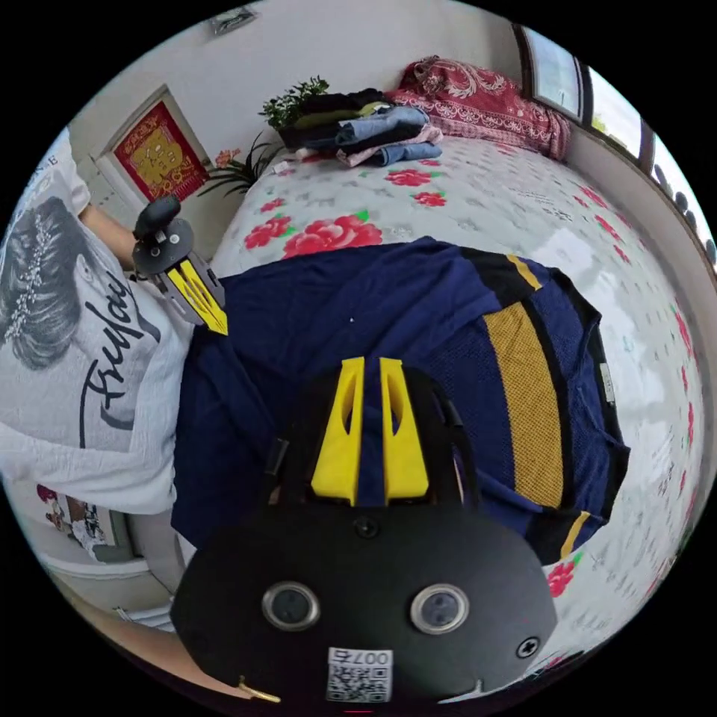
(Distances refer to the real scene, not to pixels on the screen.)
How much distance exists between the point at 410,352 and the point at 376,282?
114 millimetres

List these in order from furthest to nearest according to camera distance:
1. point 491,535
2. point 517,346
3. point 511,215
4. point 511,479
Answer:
1. point 511,215
2. point 517,346
3. point 511,479
4. point 491,535

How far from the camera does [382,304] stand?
26.3 centimetres

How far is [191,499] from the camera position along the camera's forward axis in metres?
0.202

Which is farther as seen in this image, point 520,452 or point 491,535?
point 520,452

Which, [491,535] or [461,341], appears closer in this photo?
[491,535]

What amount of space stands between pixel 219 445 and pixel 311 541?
0.259m

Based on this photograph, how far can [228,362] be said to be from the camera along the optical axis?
10.65 inches

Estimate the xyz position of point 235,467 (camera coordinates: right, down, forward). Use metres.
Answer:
(-0.154, 0.122, 0.214)

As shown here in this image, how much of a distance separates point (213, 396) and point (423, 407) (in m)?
0.292

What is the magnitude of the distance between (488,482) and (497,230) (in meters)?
0.423

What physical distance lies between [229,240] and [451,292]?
53.2 cm

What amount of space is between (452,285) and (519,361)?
0.419 feet

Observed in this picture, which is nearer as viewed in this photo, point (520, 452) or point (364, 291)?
point (520, 452)

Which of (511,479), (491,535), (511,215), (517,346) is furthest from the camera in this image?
(511,215)

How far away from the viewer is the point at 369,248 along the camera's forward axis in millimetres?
307

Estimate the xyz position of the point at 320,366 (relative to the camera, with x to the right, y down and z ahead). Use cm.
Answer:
(-4.7, -0.2, 24.4)

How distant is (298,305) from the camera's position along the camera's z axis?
284 mm

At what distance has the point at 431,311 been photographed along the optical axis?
0.243 m

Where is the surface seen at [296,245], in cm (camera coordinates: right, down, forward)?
(-12.2, -23.3, 35.1)

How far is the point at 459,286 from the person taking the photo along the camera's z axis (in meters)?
0.245

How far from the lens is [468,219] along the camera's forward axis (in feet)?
1.051

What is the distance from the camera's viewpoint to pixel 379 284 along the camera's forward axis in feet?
0.898
